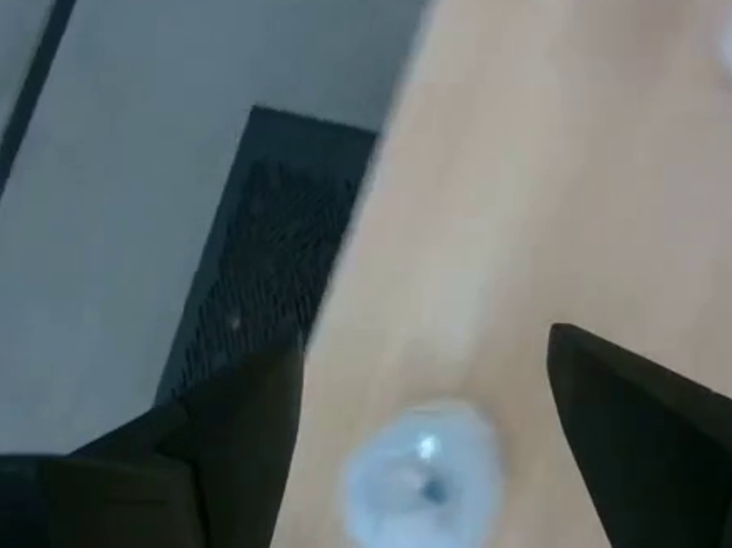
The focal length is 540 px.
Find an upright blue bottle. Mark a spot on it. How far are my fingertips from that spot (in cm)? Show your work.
Where the fingertips would meet: pixel (425, 351), depth ≈ 11.0 cm
Upright blue bottle: pixel (421, 472), depth ≈ 16.2 cm
Forward = object depth − fingertip depth = 16.2 − 11.0 = 5.2 cm
Right of the fingertips ≈ 0.4 cm
Down from the fingertips ≈ 4.6 cm
Straight-line distance = √(forward² + right² + down²) = √(5.2² + 0.4² + 4.6²) = 7.0 cm
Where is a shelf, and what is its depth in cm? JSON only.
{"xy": [571, 202], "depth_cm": 16.5}
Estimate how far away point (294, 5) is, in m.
1.160
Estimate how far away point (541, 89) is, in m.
0.172
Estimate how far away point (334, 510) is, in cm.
16.9
